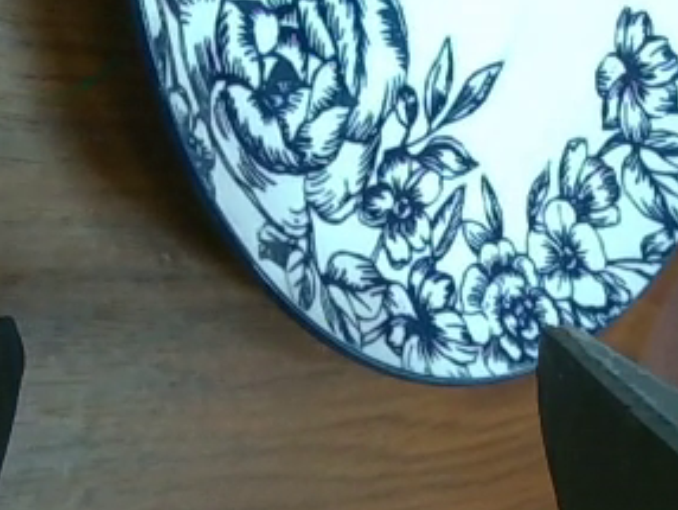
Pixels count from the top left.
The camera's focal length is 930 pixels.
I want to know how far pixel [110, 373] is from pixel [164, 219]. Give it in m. ~0.031 m
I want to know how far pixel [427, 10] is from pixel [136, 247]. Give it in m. ~0.083 m
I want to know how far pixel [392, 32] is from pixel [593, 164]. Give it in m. ~0.086 m
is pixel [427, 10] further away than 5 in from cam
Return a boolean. True
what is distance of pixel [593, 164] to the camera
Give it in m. About 0.254 m from the camera.
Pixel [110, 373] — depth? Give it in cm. Roughly 17.9 cm.
